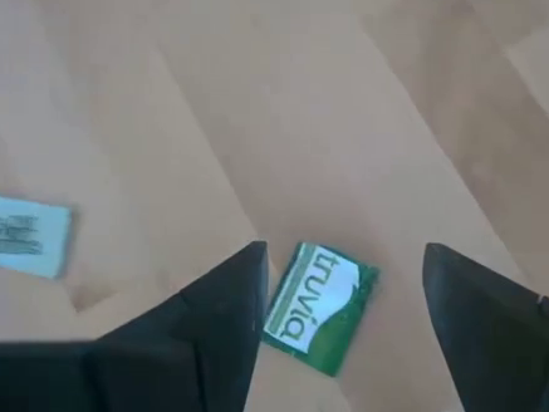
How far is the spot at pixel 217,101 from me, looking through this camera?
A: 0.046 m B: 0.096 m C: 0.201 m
C
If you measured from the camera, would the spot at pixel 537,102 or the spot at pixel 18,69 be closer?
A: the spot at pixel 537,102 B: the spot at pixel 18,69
A
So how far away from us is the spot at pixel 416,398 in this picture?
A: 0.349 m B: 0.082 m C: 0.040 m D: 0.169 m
D
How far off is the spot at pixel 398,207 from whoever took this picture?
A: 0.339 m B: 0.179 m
B
